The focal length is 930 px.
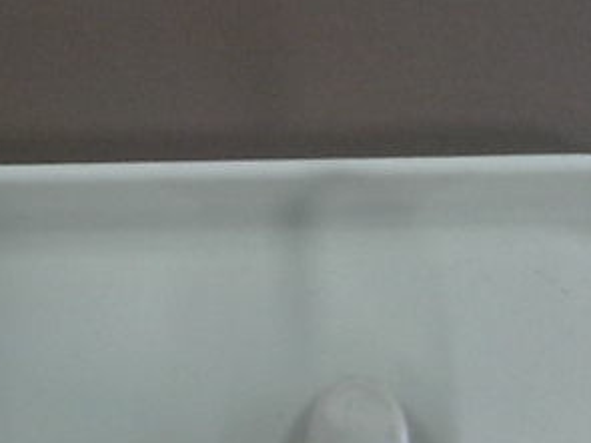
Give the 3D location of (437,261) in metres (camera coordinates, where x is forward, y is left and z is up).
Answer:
(0.175, -0.026, -0.007)

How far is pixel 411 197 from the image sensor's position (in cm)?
17.2

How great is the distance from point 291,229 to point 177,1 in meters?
0.05

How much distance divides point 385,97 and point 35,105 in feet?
0.22

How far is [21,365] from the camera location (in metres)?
0.17

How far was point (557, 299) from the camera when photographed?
0.18 metres

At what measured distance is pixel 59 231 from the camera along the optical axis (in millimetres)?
167

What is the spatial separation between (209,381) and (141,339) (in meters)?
0.01

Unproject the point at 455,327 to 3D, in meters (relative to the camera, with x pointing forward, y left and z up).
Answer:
(0.175, -0.029, -0.019)

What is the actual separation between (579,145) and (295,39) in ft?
0.19

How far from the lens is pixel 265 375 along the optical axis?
0.17m

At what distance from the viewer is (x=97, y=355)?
16.7 centimetres

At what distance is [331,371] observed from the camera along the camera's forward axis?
0.563 feet

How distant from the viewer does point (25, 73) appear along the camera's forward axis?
0.562 ft

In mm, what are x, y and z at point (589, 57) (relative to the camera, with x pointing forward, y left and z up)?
(183, -56, 32)

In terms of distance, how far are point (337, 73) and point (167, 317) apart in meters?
0.06

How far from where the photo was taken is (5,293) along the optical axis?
16.6 cm

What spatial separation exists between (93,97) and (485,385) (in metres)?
0.09
